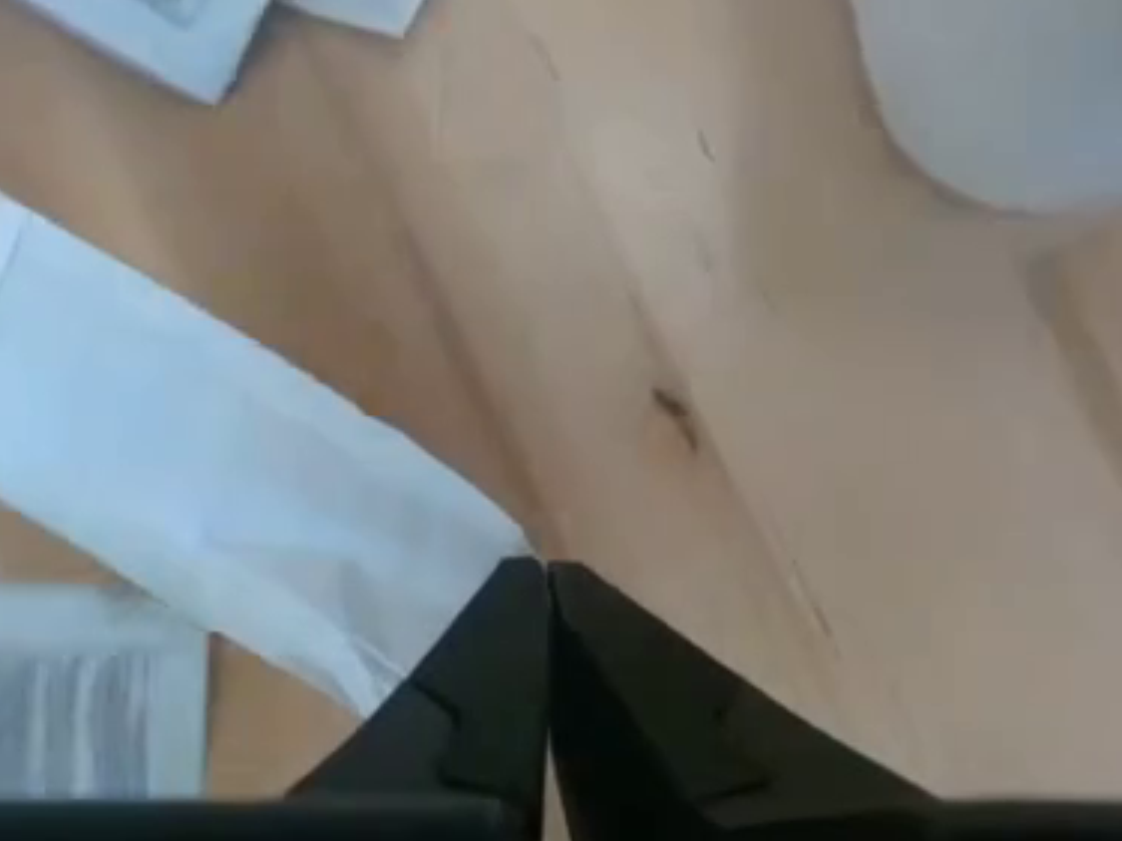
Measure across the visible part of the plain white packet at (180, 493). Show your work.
Real size ≈ 4.0 cm
Edge pixels: (129, 575), (269, 352)
Size in the image = sqrt((269 - 129)^2 + (575 - 352)^2) = 263 px
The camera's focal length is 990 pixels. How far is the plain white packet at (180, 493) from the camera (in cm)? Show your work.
Distance = focal length * real size / size in the image = 990 * 4.0 / 263 = 15.1 cm
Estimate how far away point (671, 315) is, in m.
0.14
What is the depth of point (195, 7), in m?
0.14
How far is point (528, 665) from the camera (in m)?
0.08
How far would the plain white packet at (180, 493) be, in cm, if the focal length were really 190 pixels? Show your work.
Distance = focal length * real size / size in the image = 190 * 4.0 / 263 = 2.9 cm
